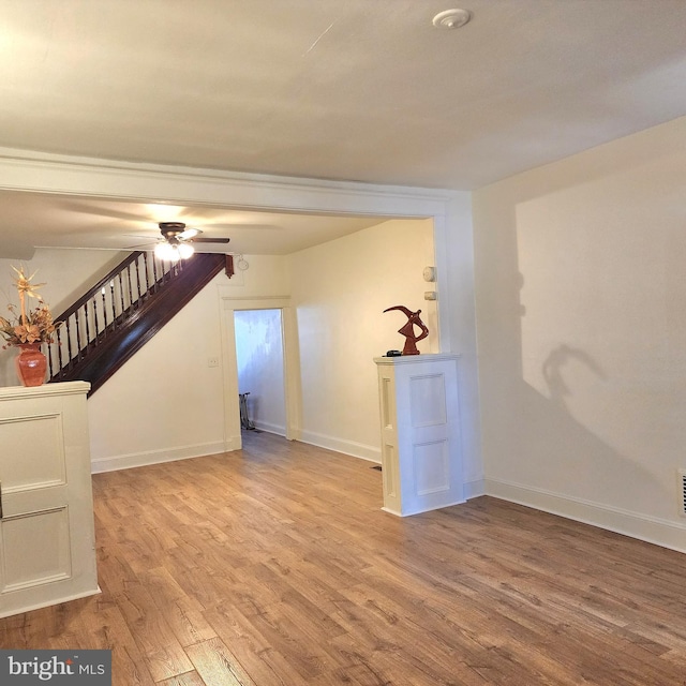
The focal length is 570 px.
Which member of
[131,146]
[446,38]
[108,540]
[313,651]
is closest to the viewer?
[446,38]

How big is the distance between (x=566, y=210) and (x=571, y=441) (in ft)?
5.56

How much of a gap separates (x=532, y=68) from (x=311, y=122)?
44.9 inches

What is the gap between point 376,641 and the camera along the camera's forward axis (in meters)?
2.72

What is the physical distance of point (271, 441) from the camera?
815cm

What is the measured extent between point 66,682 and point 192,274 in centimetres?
542

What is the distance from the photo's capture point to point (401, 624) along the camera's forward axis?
9.41ft

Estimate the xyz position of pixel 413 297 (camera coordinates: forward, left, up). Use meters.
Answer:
(5.80, -0.71, 0.46)

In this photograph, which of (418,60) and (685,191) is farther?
(685,191)

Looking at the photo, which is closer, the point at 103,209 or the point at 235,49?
the point at 235,49

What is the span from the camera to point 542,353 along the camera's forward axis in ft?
14.6

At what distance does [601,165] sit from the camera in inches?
153

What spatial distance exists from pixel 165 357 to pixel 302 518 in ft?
11.1

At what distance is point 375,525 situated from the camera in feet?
14.3

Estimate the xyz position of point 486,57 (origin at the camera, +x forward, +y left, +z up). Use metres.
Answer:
(2.41, -0.60, 1.20)

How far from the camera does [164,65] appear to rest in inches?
91.4

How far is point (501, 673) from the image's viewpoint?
2412 mm

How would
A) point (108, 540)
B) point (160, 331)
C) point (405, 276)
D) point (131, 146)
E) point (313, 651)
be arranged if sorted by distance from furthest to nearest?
point (160, 331), point (405, 276), point (108, 540), point (131, 146), point (313, 651)

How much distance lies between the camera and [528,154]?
398cm

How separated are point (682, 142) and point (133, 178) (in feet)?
11.0

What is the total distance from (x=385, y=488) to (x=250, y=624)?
2.02 meters

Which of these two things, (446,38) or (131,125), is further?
(131,125)

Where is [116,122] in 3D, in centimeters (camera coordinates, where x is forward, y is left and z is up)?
(291, 115, 112)
